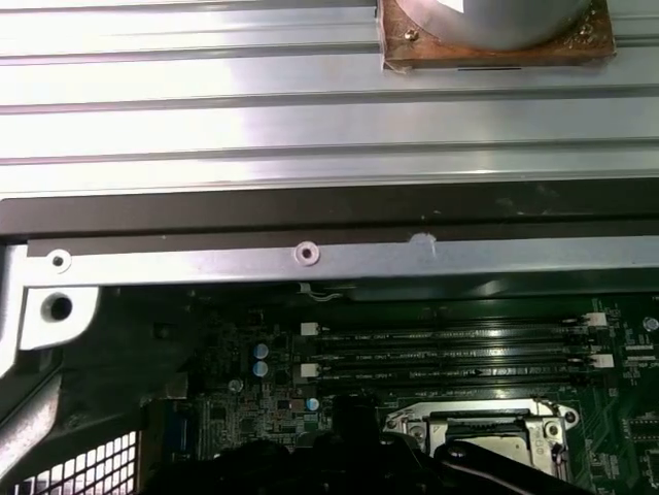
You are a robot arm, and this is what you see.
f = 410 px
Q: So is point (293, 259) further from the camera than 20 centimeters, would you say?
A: No.
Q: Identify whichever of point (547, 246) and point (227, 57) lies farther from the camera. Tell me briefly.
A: Point (227, 57) lies farther out.
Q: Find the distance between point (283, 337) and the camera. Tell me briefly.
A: Point (283, 337) sits about 22.7 centimeters away.
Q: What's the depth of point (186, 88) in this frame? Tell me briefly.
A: Roughly 28.0 centimeters from the viewpoint.
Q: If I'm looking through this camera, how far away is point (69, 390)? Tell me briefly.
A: About 9.8 centimeters.
